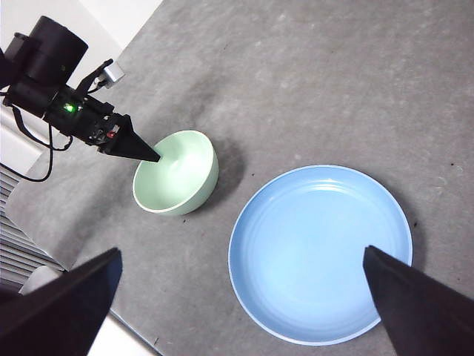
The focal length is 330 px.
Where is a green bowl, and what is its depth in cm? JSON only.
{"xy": [178, 174], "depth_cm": 52.9}
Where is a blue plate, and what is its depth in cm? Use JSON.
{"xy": [318, 253], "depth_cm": 37.4}
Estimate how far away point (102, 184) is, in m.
0.61
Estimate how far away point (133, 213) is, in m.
0.54
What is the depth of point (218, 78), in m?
0.62
